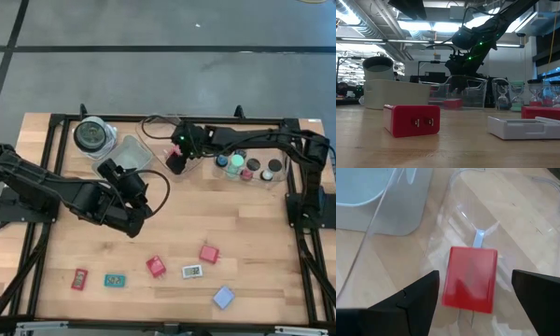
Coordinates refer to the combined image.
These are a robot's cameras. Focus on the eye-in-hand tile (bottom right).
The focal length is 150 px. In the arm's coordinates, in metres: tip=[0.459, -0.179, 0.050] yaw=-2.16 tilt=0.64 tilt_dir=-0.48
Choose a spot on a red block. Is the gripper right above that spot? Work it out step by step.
Red block: pixel (470, 279)
Where the gripper would land: (477, 280)
Gap right in the image ≈ -0.006 m
Gap up in the image ≈ 0.001 m
Image right, in the arm's axes = (cos(yaw), sin(yaw)) = (cos(-2.16), sin(-2.16)) = (-0.556, -0.831)
Image up, in the arm's axes = (-sin(yaw), cos(yaw)) = (0.831, -0.556)
Move = gap right × image right + gap up × image up = -0.006 × (-0.556, -0.831) + 0.001 × (0.831, -0.556) = (0.004, 0.004) m
Goal = tip + move = (0.459, -0.179) + (0.004, 0.004) = (0.463, -0.175) m
Distance to move = √(0.004² + 0.004²) = 0.006 m
Lined up (within 0.02 m)? 0.006 < 0.02, so yes
